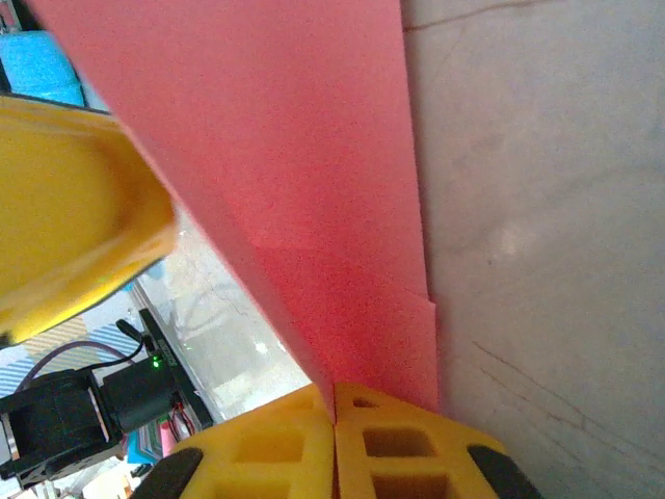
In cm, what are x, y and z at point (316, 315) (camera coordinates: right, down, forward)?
(-0.2, 1.3, 8.3)

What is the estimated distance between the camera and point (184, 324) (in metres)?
0.301

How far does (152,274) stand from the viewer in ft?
1.162

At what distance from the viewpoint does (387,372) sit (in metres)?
0.083

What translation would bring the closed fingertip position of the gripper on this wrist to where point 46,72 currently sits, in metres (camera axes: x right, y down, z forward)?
(-0.205, -0.164, 0.199)

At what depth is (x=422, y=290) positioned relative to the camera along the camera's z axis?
72mm

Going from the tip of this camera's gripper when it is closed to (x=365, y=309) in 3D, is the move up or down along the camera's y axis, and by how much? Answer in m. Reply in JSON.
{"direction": "up", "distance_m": 0.024}

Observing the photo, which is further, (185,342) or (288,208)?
(185,342)

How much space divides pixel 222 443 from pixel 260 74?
61mm

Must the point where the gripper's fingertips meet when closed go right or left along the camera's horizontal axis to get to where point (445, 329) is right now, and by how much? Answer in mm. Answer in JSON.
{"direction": "right", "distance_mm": 19}

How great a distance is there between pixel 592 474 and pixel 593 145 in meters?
0.046

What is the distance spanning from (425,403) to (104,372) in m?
0.418

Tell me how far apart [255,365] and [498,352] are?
13.5 centimetres

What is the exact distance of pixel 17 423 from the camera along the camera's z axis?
337mm

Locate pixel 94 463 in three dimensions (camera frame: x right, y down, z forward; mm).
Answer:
(-214, 194, 369)

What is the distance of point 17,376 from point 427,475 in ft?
2.491

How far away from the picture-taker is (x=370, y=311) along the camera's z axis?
79 mm

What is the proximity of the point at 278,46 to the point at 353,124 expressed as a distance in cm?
1.7

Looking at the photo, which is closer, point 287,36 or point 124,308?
point 287,36

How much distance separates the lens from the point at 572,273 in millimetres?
50

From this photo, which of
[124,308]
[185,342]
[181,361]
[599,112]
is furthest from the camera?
[124,308]

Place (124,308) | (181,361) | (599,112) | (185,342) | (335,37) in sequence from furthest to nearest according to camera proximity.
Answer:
(124,308) > (181,361) > (185,342) > (335,37) > (599,112)

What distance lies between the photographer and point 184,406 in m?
0.409

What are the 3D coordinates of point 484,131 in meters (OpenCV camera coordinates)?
(0.020, -0.016, 0.053)

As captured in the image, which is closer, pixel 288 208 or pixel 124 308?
pixel 288 208

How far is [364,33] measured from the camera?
60mm

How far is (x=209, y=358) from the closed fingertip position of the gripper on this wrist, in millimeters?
191
